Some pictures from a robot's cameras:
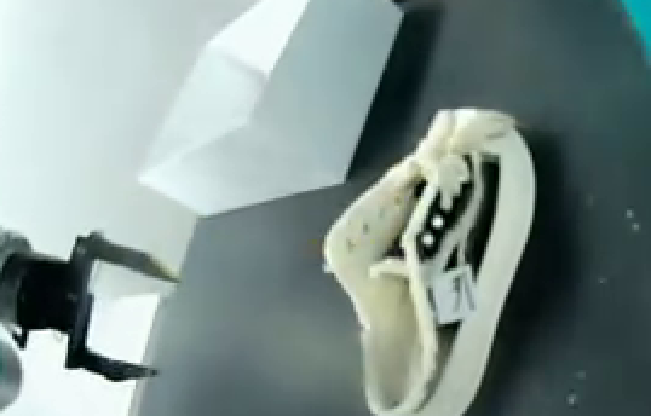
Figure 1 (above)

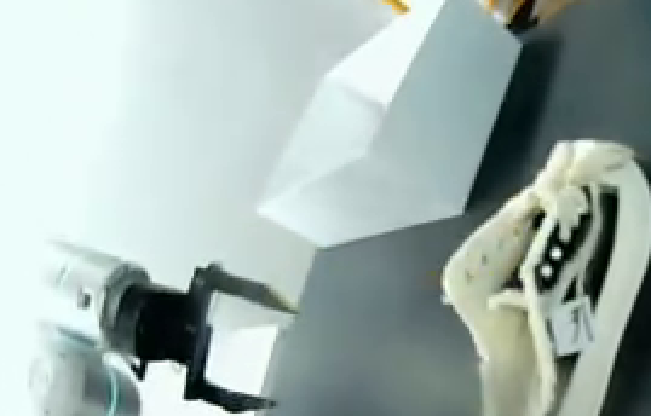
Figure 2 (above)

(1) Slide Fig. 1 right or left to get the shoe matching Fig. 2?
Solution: right
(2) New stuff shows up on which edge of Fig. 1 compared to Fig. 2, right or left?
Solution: right
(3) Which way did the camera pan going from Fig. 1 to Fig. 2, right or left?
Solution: left
